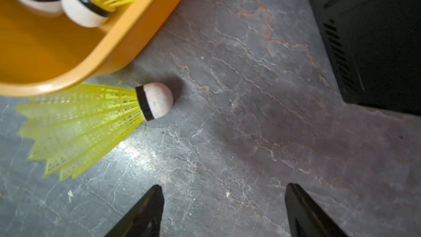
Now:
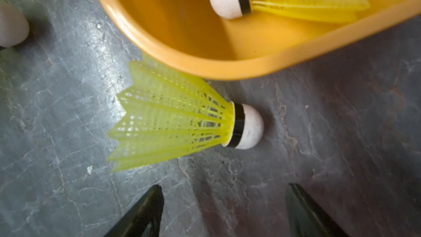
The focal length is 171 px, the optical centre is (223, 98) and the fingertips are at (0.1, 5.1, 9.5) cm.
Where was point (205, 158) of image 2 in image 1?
[149, 136]
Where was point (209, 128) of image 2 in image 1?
[120, 116]
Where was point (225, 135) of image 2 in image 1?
[139, 114]
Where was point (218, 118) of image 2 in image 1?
[122, 105]
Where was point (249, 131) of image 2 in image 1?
[154, 102]
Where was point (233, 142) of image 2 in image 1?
[147, 115]
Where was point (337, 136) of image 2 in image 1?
[234, 66]
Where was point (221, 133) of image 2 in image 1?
[135, 114]
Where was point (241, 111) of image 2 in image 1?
[142, 91]
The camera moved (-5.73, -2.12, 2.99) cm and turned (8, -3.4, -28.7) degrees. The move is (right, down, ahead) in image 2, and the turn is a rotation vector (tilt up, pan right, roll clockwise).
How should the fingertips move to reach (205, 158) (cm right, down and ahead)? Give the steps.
In image 1: (149, 136)
Lens distortion: small
Without the rotation = (149, 136) rotated by (-8, 3.4, 28.7) degrees = (144, 121)
Disparity in x = 144 - 205 = -61 px
Pixels from centre = 144 - 223 = -79 px
Depth = (focal length * move right - pixels from centre * move ahead) / disparity = (171 * (-5.73) - (-79) * 2.99) / (-61) = (-979.83 - (-236.21)) / (-61) = -743.62 / (-61) = 12.2 cm
Right of the camera: about -1.3 cm
Down from the camera: about 4.0 cm
From the fingertips = (right, down, depth) - fingertips = (-1.3, 4.0, 12.2) - (0.1, 5.1, 9.5) = (-1.4, -1.1, 2.7) cm
Is that point where the fingertips would close? no
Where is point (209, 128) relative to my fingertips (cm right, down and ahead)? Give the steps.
In image 1: (120, 116)
Lens distortion: small
Without the rotation = (120, 116) rotated by (-8, 3.4, 28.7) degrees = (131, 90)
Disparity in x = 131 - 209 = -78 px
Pixels from centre = 131 - 223 = -92 px
Depth = (focal length * move right - pixels from centre * move ahead) / disparity = (171 * (-5.73) - (-92) * 2.99) / (-78) = (-979.83 - (-275.08)) / (-78) = -704.75 / (-78) = 9.0 cm
Right of the camera = (x - centre x) * depth / focal length = (209 - 223) * 9.0 / 171 = -0.7 cm
Down from the camera = (y - centre y) * depth / focal length = (128 - 98) * 9.0 / 171 = 1.6 cm
From the fingertips = (right, down, depth) - fingertips = (-0.7, 1.6, 9.0) - (0.1, 5.1, 9.5) = (-0.8, -3.5, -0.5) cm
Is that point where the fingertips would close? no
